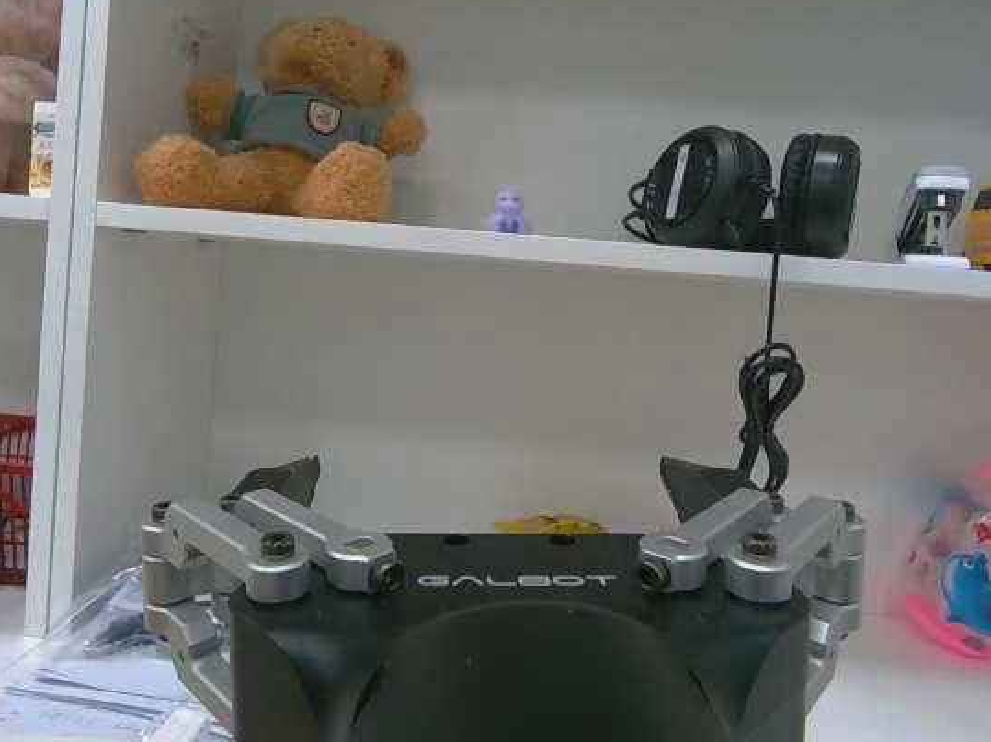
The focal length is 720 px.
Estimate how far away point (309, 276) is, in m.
0.769
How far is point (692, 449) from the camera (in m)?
0.740
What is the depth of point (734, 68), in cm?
73.1
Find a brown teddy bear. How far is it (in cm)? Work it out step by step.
Location: (311, 140)
Edges: (189, 107), (423, 125)
Apparent size = √((423 - 189)² + (125 - 107)²) = 235 px
Actual size ≈ 22.1 cm
Depth = focal length × actual size / apparent size = 720 × 22.1 / 235 = 67.7 cm
